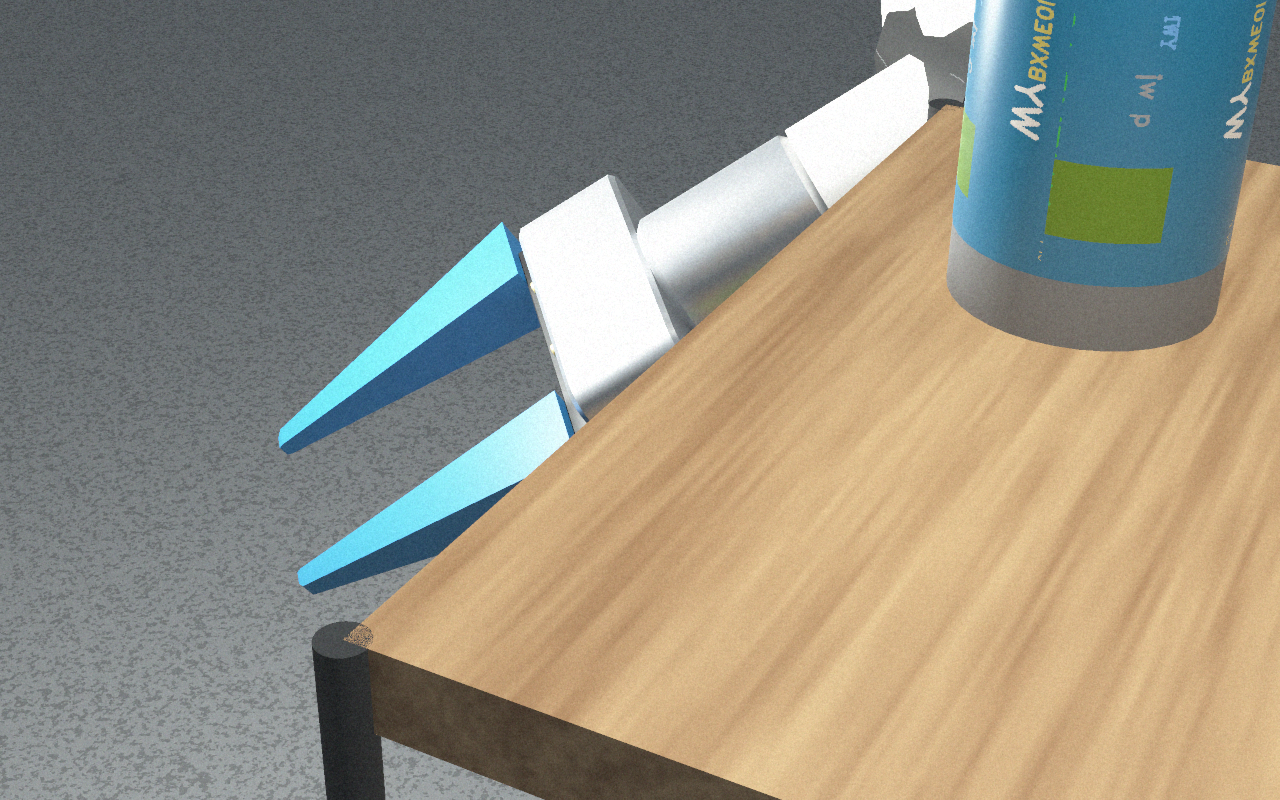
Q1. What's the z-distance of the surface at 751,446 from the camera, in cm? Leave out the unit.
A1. 34

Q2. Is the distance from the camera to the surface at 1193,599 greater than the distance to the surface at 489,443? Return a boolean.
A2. false

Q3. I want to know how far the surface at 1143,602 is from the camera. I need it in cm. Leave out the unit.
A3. 30

